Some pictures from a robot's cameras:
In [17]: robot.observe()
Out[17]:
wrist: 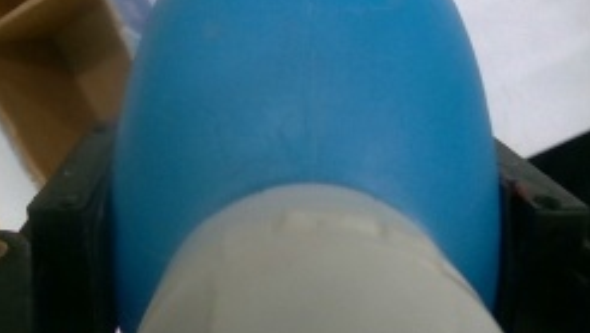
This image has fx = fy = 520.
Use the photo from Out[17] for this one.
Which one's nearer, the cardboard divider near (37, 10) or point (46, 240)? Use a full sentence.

Weighing the cardboard divider near (37, 10) against point (46, 240) for camera distance, the nearer is point (46, 240).

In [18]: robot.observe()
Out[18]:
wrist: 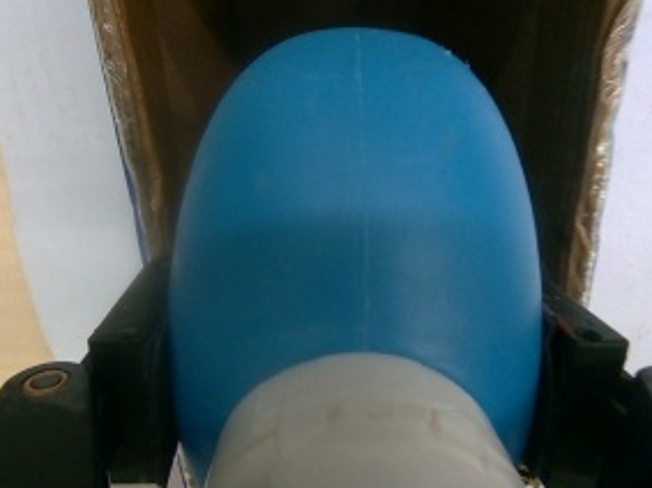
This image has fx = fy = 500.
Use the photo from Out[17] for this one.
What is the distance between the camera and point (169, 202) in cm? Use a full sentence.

Point (169, 202) has a depth from the camera of 7.4 cm.

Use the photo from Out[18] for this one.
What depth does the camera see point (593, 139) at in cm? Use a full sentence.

The camera is separated from point (593, 139) by 10.8 cm.

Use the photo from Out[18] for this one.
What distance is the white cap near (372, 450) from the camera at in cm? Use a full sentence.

The camera is separated from the white cap near (372, 450) by 5.3 cm.

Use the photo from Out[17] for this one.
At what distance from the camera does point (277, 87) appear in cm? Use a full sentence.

Along the camera's viewing axis, point (277, 87) is 7.4 cm out.

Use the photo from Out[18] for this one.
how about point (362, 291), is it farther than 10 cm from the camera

no

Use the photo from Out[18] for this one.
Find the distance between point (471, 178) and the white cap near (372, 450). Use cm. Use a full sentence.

The segment joining point (471, 178) and the white cap near (372, 450) has a length of 4.4 cm.

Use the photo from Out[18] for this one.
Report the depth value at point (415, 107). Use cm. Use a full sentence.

The distance from the camera to point (415, 107) is 7.9 cm.

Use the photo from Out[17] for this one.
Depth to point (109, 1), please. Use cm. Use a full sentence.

The estimated depth of point (109, 1) from the camera is 29.0 cm.

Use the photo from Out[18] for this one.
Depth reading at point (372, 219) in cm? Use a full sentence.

The camera sees point (372, 219) at a depth of 7.2 cm.

